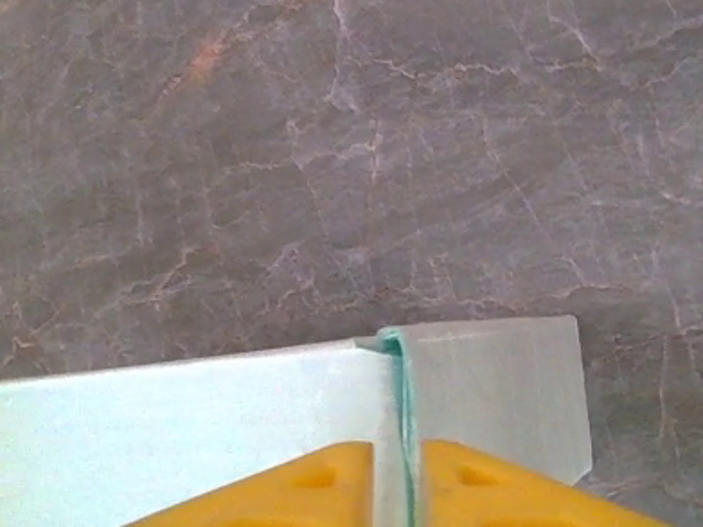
In terms of distance to the camera, between the surface at (606, 207) and the surface at (222, 139) the larger belongs to the surface at (222, 139).
The distance separating the surface at (87, 367) and the surface at (94, 400) is roughly 17 cm.
In this image, the depth of the surface at (94, 400) is roughly 14 cm.
Between the surface at (38, 254) and the surface at (579, 349), the one more in the foreground is the surface at (579, 349).
